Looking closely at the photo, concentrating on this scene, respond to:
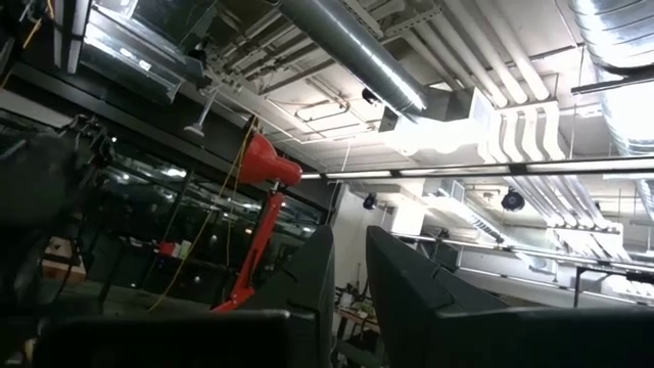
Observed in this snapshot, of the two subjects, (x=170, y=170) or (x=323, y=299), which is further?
(x=170, y=170)

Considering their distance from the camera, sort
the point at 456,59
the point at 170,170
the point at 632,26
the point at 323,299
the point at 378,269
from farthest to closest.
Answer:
the point at 170,170, the point at 456,59, the point at 632,26, the point at 378,269, the point at 323,299

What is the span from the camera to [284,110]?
4357 millimetres

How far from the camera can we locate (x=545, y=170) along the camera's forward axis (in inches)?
98.08

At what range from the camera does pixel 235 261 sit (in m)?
4.777

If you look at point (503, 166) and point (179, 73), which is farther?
point (179, 73)

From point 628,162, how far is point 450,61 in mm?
1328

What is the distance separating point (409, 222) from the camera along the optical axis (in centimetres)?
555.4

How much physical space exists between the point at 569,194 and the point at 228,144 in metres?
4.328

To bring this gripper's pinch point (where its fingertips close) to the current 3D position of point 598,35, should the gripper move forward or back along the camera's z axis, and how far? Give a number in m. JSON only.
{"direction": "forward", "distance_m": 1.518}

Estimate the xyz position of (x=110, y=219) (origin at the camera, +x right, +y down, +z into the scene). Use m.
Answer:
(-2.617, 0.468, 4.024)

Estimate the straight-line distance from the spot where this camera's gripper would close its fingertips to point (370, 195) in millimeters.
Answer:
5619

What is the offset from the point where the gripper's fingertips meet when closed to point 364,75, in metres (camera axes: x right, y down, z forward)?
(0.270, -0.773, 2.254)

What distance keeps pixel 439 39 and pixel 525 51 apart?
638 millimetres

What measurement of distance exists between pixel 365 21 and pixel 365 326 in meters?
2.585

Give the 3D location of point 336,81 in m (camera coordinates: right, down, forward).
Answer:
(0.125, -1.054, 3.508)

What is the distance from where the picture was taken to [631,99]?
187.0cm

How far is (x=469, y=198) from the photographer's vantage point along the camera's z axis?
4.795 metres

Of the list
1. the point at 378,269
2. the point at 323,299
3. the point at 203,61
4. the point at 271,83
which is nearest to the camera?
the point at 323,299

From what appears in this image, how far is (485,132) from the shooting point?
2.621 m

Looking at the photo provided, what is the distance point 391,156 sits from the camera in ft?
14.520

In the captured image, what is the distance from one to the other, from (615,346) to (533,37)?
2785mm

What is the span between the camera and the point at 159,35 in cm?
327.2

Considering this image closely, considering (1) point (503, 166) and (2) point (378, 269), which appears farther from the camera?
(1) point (503, 166)

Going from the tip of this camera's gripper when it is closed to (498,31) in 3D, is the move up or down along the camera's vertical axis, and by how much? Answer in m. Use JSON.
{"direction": "up", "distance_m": 1.004}

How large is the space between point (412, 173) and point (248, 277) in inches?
110.06

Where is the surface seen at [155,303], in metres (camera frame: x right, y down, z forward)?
(-2.103, 1.518, 4.095)
